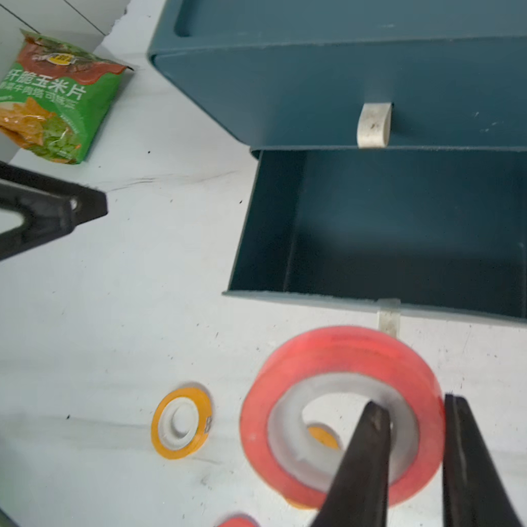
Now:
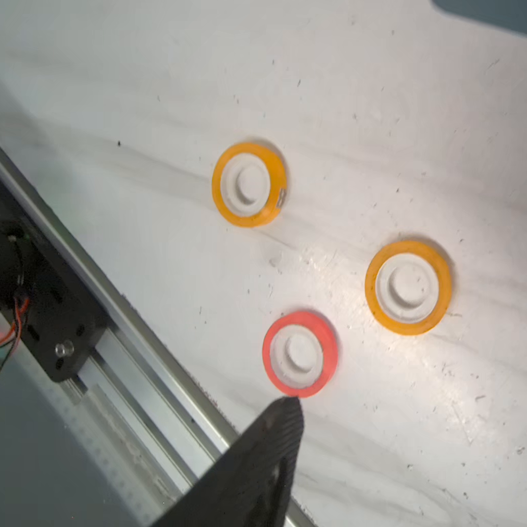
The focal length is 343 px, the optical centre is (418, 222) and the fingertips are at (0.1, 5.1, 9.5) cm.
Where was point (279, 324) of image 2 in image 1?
out of view
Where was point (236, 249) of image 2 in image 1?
[172, 480]
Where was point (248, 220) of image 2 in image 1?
[182, 451]
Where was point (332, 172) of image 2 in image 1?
[245, 393]
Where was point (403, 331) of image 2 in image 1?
[309, 505]
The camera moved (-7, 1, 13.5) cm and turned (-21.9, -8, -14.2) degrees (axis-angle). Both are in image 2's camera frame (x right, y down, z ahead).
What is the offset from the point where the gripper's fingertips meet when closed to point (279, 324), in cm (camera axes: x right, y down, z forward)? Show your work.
Same point in image 1: out of view, so can't triangulate
Estimated depth: about 23.0 cm
Right of the camera: about -9.3 cm
Down from the camera: about 6.4 cm
From the fingertips = (right, down, depth) - fingertips = (-9.3, 6.4, 23.0) - (0.1, 5.1, 9.5) = (-9.4, 1.3, 13.5) cm
Between the fingers? no
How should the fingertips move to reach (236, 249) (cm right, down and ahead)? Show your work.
Same point in image 1: (172, 480)
Lens distortion: small
Corrected for the turn = (172, 480) rotated by (21.9, 8, 14.2) degrees = (238, 258)
Parallax in y = 258 - 249 = 9 px, too small to triangulate
Estimated depth: about 24.4 cm
Right of the camera = (x - centre x) * depth / focal length = (236 - 418) * 24.4 / 343 = -12.9 cm
Down from the camera = (y - centre y) * depth / focal length = (249 - 222) * 24.4 / 343 = 1.9 cm
From the fingertips = (right, down, depth) - fingertips = (-12.9, 1.9, 24.4) - (0.1, 5.1, 9.5) = (-13.0, -3.2, 14.9) cm
Between the fingers? no
